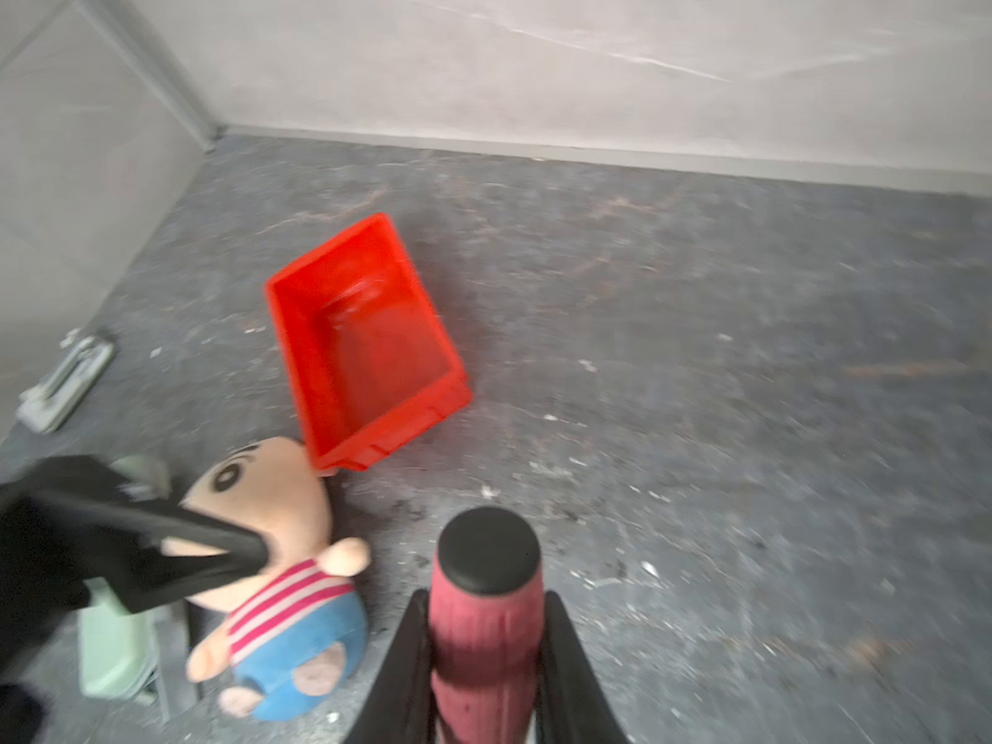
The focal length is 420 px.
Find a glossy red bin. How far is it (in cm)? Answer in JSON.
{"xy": [377, 373], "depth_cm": 39.6}
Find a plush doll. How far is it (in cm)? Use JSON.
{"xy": [290, 637], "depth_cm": 26.0}
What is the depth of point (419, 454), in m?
0.358
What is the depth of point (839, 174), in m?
0.362
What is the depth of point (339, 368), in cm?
40.9
